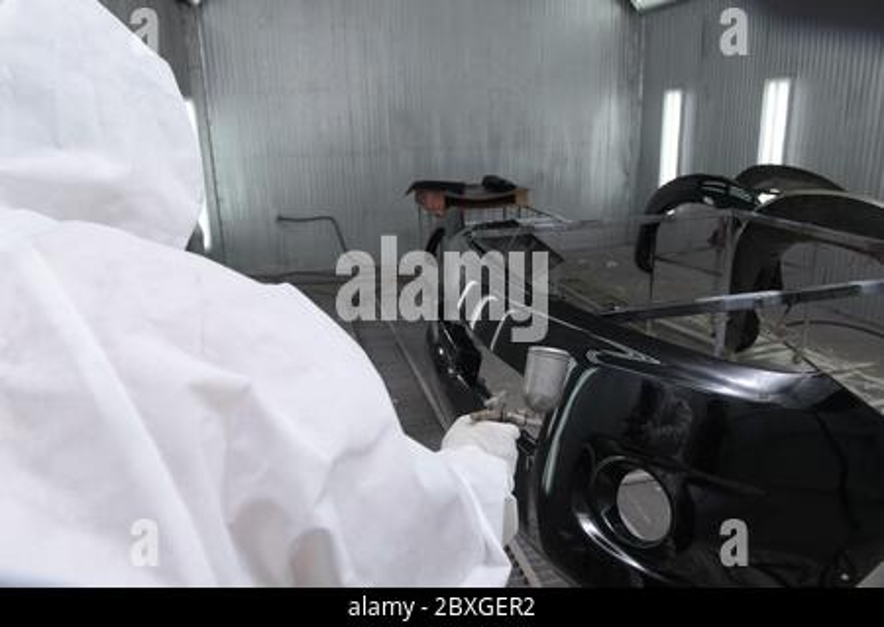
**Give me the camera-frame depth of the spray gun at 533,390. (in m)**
1.35

